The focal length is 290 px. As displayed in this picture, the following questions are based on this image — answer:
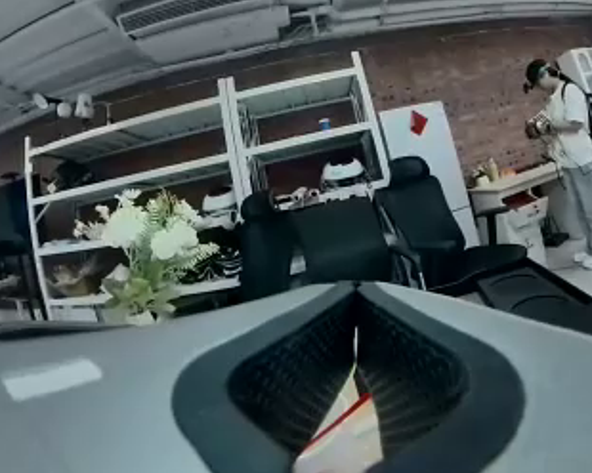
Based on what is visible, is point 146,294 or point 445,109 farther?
point 445,109

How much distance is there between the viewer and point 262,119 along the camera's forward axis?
2433 mm

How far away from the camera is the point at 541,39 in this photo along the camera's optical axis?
2.000m

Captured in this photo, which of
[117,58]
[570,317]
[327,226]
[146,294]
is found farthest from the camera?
[117,58]

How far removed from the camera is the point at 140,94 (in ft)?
8.348

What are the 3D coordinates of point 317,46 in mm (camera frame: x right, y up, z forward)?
(145, 1760, 2318)

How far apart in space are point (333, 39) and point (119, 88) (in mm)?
2237

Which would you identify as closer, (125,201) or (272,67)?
(125,201)

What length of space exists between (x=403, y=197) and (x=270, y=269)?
35.12 inches

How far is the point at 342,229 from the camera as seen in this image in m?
1.631

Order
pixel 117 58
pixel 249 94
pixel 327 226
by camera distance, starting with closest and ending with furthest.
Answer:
pixel 327 226 < pixel 249 94 < pixel 117 58

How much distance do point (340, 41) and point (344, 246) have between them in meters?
2.019

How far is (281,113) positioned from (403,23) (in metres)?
1.472

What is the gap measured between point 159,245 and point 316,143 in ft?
5.628

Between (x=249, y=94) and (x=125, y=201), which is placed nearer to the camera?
(x=125, y=201)

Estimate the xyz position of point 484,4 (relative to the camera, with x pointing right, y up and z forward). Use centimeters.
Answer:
(174.9, 213.1, 174.4)

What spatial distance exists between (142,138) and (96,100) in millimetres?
971

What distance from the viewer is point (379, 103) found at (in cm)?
232.0

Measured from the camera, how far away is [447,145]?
1.744 m

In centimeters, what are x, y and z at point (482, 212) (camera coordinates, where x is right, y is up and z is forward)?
(108.8, 8.7, 149.8)

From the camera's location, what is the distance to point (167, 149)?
2521 millimetres

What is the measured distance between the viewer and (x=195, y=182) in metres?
2.508

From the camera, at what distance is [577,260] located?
155.8cm
